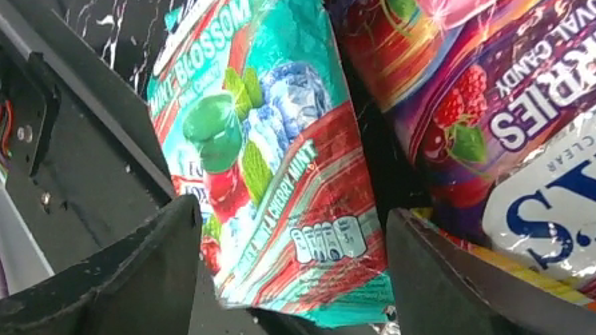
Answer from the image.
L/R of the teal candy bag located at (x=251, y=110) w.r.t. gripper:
Left.
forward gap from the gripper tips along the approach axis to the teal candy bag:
4.0 cm.
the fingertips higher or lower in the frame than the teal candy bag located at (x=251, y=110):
Lower.
